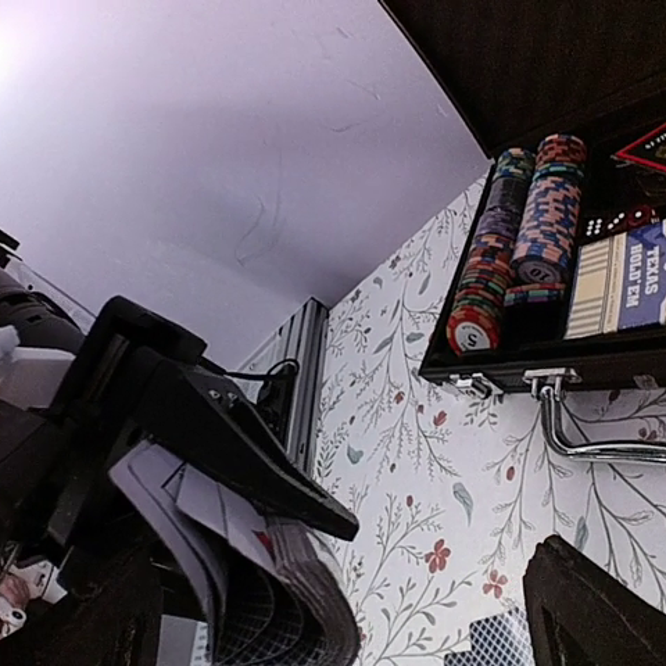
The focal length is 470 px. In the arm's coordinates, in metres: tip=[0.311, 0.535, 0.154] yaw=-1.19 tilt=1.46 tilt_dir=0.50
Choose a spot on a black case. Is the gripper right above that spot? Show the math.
Black case: pixel (530, 70)
Where the gripper would land: (599, 640)
Offset right in the picture ~ 0.166 m, after correcting for the viewing angle (in raw pixels, the point is left of the landing spot)
Offset up in the picture ~ 0.318 m
Picture right, in the arm's axes = (cos(yaw), sin(yaw)) = (cos(-1.19), sin(-1.19)) = (0.372, -0.928)
Picture up, in the arm's axes = (-sin(yaw), cos(yaw)) = (0.928, 0.372)
Move = offset right * picture right + offset up * picture up = 0.166 * (0.372, -0.928) + 0.318 * (0.928, 0.372) = (0.357, -0.036) m
Goal = tip + move = (0.311, 0.535) + (0.357, -0.036) = (0.668, 0.499) m
Length of the move = sqrt(0.357**2 + (-0.036)**2) = 0.359 m
Lined up (within 0.02 m)? 0.359 >= 0.02, so no
